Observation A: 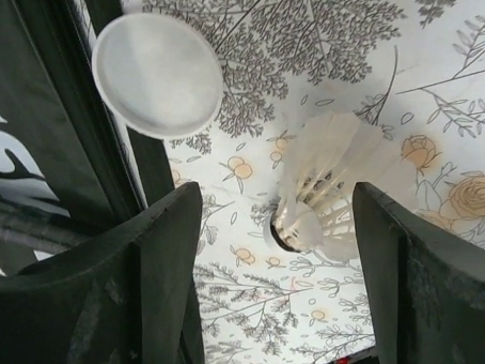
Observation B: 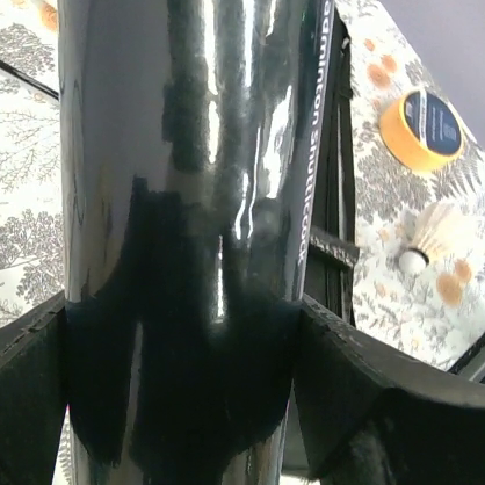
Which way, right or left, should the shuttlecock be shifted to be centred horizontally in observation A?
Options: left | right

left

